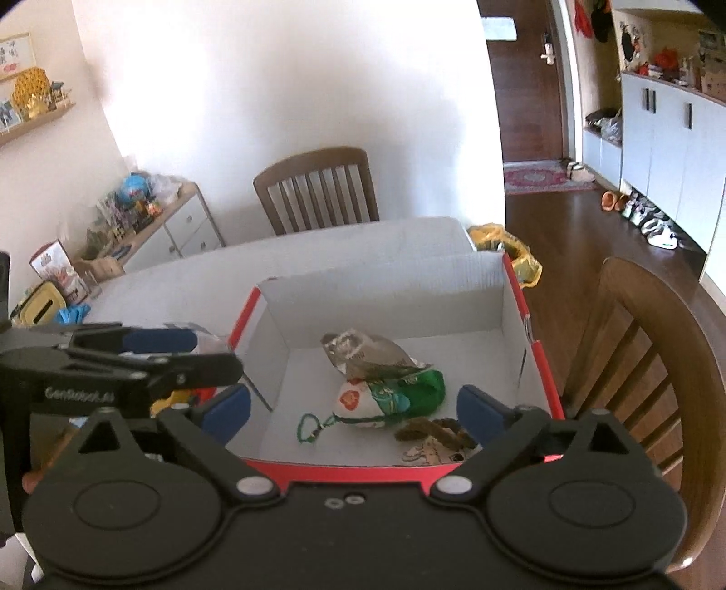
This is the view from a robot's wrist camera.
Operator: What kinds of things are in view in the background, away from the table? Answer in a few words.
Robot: Door, rug, shoes, white cabinets, wall shelf
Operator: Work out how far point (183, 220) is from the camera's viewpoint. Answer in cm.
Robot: 123.9 cm.
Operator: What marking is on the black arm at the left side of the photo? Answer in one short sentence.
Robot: It has small light lettering that reads "GenRobot.AI".
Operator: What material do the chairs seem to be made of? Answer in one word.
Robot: Wood
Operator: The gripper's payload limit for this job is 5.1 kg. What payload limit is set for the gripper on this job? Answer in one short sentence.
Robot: The payload limit is 5.1 kg.
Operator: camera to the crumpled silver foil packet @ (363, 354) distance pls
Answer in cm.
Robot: Maybe 31.5 cm.
